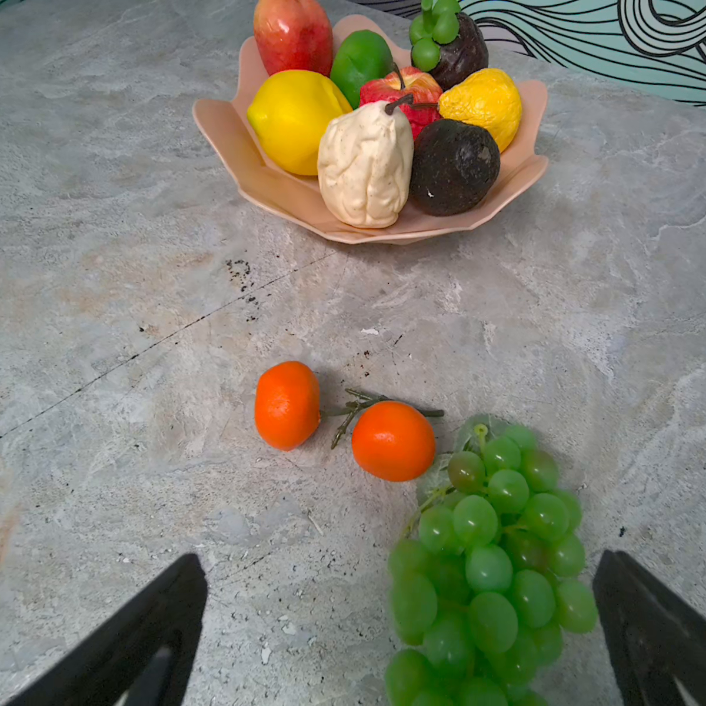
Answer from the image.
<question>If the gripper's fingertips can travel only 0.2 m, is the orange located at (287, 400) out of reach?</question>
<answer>No.</answer>
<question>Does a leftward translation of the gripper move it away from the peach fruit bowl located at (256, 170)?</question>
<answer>No.</answer>
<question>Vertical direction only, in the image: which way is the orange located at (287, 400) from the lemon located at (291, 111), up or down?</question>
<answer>Down.</answer>
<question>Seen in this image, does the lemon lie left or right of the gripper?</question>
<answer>Left.</answer>
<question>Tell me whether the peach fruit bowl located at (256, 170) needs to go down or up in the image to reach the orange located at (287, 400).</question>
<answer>Down.</answer>
